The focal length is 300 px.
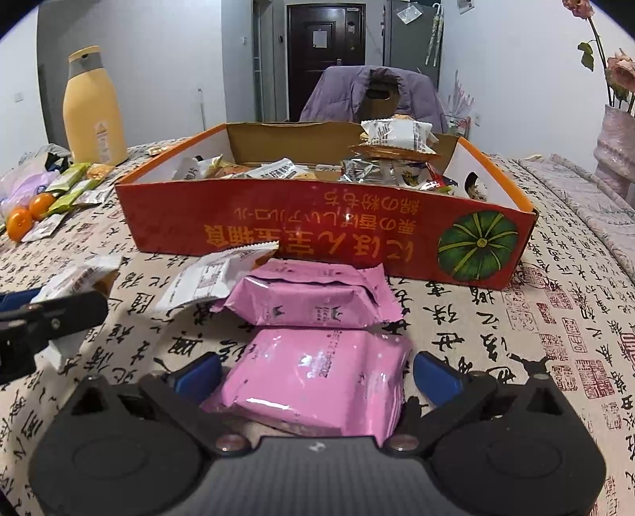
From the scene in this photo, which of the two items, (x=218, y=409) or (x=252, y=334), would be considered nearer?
(x=218, y=409)

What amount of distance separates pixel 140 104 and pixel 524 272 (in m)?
3.39

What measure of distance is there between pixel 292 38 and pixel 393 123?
4801 millimetres

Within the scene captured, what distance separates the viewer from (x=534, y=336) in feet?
0.54

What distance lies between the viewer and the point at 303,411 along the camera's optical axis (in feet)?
0.35

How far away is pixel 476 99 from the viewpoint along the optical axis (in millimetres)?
1406

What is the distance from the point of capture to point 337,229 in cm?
19.1

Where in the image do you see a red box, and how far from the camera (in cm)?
(317, 222), 19.0 cm

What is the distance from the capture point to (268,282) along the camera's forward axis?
150 mm

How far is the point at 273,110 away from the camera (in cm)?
357.2

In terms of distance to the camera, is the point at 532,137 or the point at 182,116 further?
the point at 182,116

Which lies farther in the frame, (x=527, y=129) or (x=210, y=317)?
(x=527, y=129)

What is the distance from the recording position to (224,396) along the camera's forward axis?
11.6 cm

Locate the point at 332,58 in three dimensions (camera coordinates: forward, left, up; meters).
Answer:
(3.474, -0.207, 3.442)

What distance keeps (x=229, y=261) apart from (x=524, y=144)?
4.502 ft

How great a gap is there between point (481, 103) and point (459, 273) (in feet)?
6.01

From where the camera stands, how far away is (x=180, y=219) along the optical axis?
20.6cm

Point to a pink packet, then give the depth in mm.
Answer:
(317,377), 119 mm

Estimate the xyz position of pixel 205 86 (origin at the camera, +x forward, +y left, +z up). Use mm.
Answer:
(2112, 1041, 1845)
